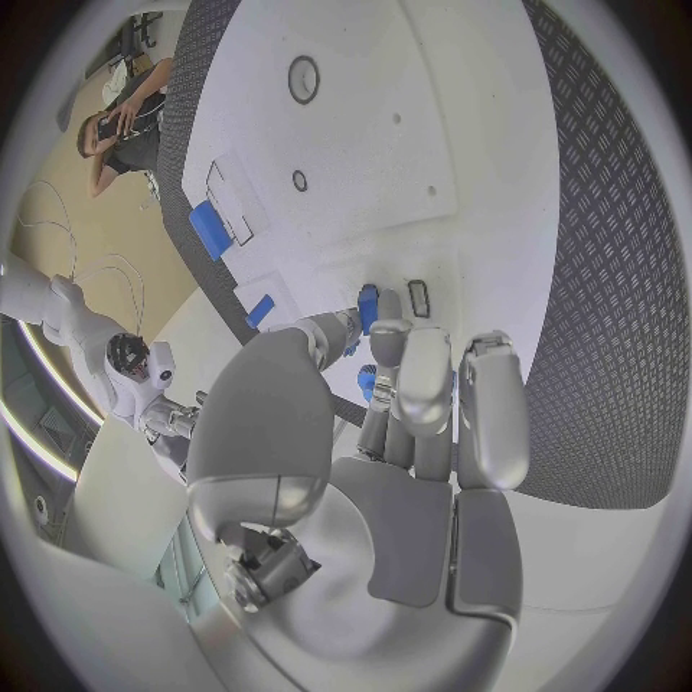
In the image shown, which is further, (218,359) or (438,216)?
(218,359)

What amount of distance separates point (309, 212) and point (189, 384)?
1526 mm

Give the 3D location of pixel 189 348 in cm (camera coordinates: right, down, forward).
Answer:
(-115.1, -1.0, 113.2)

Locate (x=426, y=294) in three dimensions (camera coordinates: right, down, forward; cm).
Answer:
(4.6, -2.7, 11.1)

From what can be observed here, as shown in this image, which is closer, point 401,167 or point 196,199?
point 401,167

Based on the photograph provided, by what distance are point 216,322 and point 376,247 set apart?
1.562 meters

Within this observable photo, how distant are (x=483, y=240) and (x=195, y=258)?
0.545 metres

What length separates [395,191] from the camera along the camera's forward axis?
0.273 feet

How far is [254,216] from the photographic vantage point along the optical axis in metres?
0.147

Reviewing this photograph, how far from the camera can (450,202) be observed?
0.239ft

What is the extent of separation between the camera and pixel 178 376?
1056 millimetres

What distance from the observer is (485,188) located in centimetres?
6.4

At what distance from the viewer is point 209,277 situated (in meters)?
0.379

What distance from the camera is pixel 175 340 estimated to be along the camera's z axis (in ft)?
3.474

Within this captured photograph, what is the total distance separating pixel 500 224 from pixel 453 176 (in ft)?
0.095

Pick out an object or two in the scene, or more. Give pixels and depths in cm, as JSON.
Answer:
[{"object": "peg", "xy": [368, 307], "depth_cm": 12.6}]

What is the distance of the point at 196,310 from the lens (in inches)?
46.36

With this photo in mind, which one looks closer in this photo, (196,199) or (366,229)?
(366,229)
